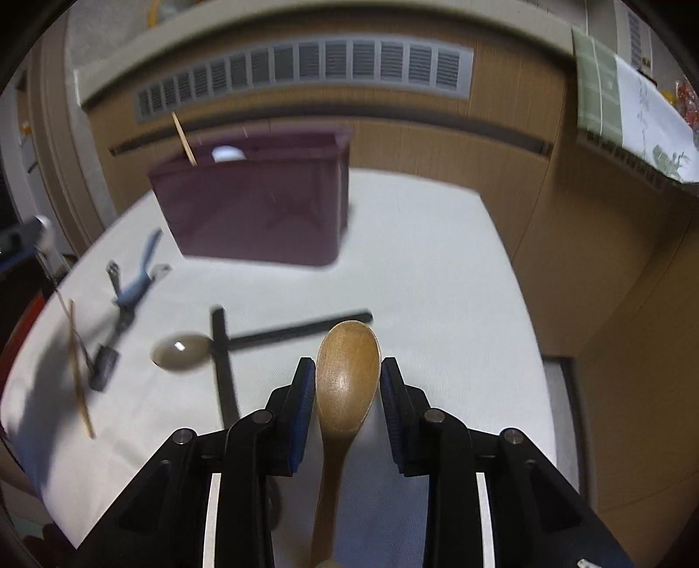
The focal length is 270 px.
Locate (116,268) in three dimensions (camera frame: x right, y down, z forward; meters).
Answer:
(-0.292, -0.034, 0.246)

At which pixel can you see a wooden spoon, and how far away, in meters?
(347, 380), 0.109 meters

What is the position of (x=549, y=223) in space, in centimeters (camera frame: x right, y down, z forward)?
(35.6, -12.6, 36.4)

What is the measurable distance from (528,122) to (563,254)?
26.7 cm

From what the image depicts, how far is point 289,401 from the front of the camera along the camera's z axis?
8.8cm

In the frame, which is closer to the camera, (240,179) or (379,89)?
(240,179)

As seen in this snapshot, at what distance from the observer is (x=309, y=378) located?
0.350 feet

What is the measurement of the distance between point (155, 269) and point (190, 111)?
1.002 feet

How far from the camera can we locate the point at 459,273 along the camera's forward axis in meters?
0.234

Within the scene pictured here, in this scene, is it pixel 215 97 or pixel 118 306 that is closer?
pixel 118 306

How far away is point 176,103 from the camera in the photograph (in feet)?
1.015

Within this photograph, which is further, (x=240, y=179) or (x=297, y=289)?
(x=297, y=289)

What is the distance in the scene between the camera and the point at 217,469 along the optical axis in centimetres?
6.5

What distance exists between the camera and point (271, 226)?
20.7 centimetres

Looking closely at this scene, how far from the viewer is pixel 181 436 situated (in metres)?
0.064

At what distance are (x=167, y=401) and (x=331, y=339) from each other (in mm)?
136

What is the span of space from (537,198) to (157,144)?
70.3 cm

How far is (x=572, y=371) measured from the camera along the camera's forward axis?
2.231ft
